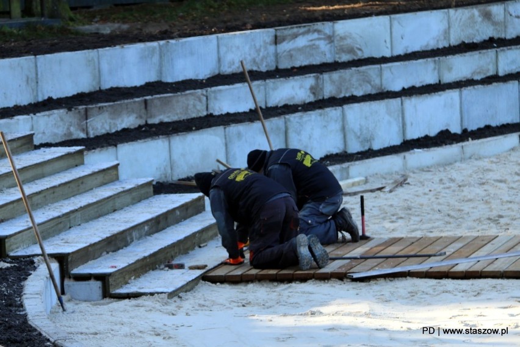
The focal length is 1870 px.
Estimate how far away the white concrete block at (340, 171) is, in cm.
2248.4
